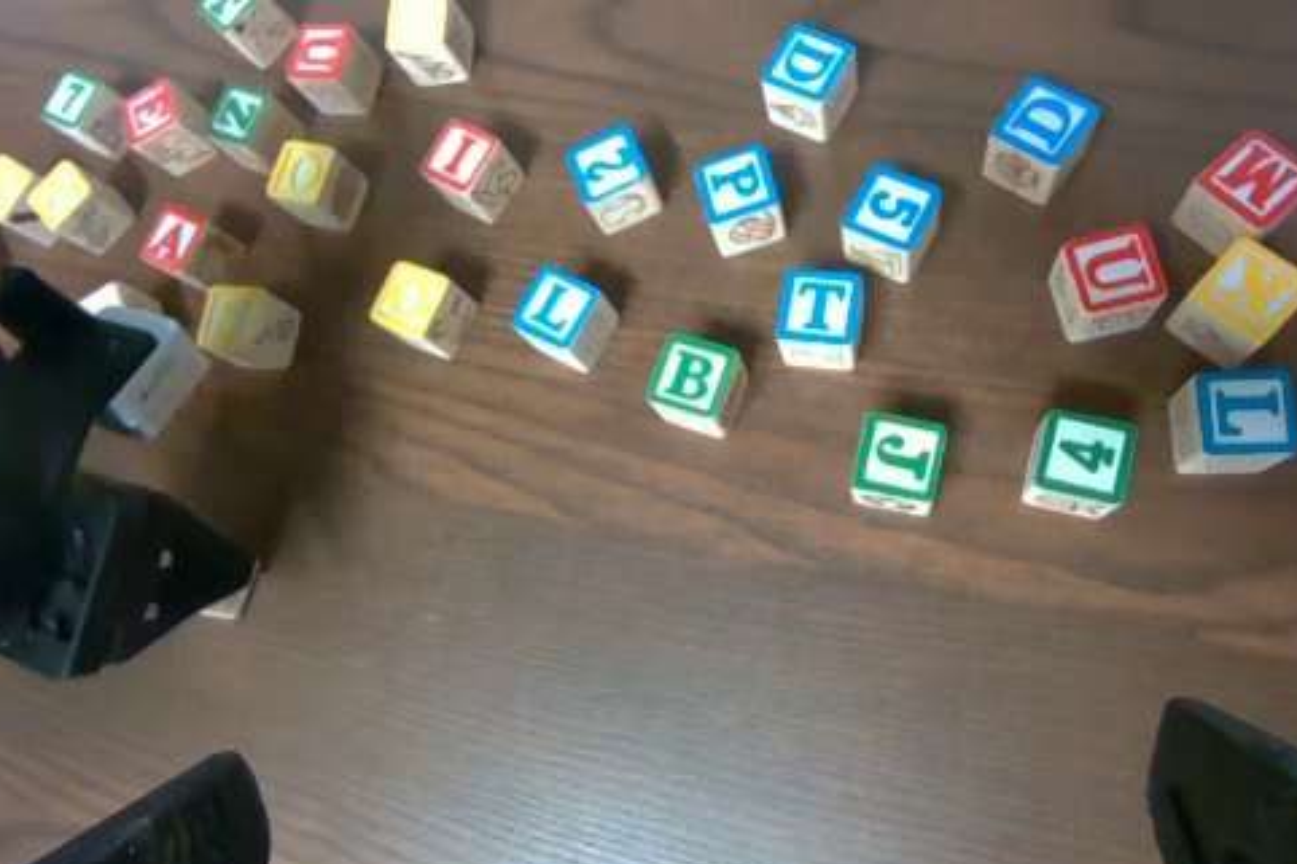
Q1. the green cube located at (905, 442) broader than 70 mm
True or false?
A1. false

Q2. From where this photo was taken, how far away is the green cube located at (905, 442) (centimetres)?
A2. 32.0 cm

